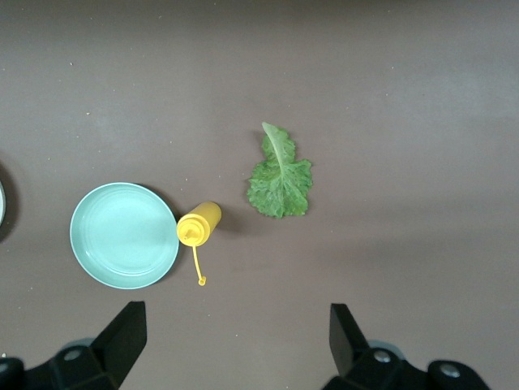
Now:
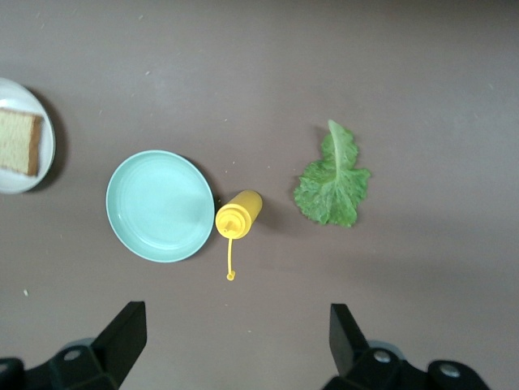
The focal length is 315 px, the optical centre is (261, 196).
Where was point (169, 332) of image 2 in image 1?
[159, 357]
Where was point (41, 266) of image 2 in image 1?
[16, 323]
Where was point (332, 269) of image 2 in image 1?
[298, 257]
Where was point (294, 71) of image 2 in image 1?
[223, 86]
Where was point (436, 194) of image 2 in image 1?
[372, 169]
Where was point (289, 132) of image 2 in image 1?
[231, 141]
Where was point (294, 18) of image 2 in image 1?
[213, 40]
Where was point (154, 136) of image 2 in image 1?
[106, 170]
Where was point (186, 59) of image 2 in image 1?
[123, 94]
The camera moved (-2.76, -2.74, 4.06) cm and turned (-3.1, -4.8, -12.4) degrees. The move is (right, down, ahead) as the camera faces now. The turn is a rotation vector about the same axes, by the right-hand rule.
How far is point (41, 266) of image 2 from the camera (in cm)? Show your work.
Same point in image 1: (16, 323)
Lens distortion: small
With the camera's turn undone = (16, 323) rotated by (3.1, 4.8, 12.4) degrees = (41, 249)
Shift in y = 249 − 266 = -17 px
Pixels from centre = 249 − 196 = 53 px
Depth = (focal length × move down − pixels from centre × move ahead) / shift = (315 × (-2.74) − 53 × 4.06) / (-17) = (-863.1 − 215.18) / (-17) = -1078.28 / (-17) = 63.4 cm
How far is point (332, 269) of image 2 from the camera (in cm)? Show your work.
Same point in image 1: (298, 257)
Lens distortion: small
With the camera's turn undone = (298, 257) rotated by (3.1, 4.8, 12.4) degrees = (312, 250)
Shift in x = 312 − 332 = -20 px
Pixels from centre = 312 − 261 = 51 px
Depth = (focal length × move right − pixels from centre × move ahead) / shift = (315 × (-2.76) − 51 × 4.06) / (-20) = (-869.4 − 207.06) / (-20) = -1076.46 / (-20) = 53.8 cm
